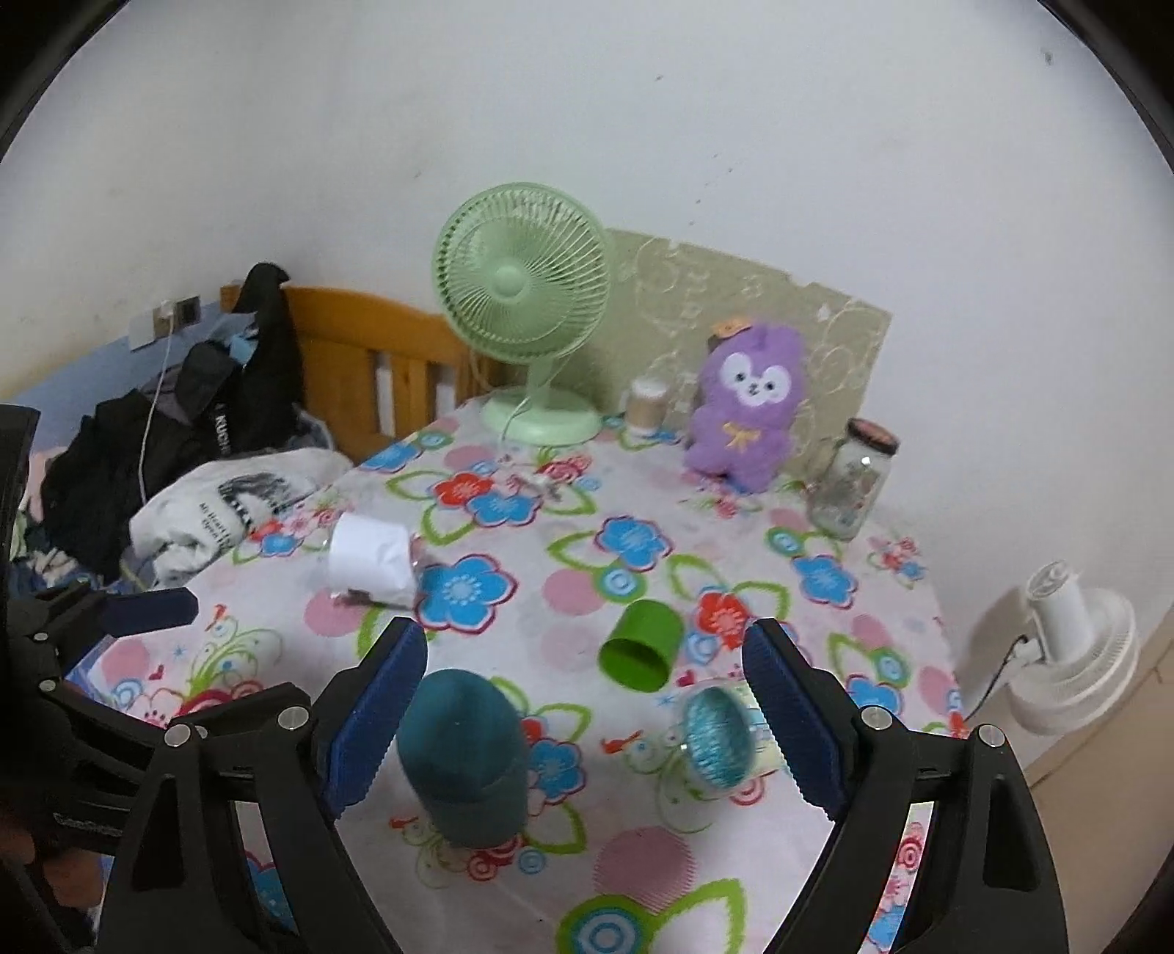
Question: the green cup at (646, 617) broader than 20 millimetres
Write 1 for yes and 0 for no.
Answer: 1

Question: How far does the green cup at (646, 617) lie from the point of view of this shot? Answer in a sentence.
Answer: From the viewpoint of this photo, the green cup at (646, 617) is 304 millimetres away.

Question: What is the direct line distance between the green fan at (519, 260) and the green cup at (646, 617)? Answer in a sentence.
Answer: The green fan at (519, 260) and the green cup at (646, 617) sit about 375 millimetres from each other.

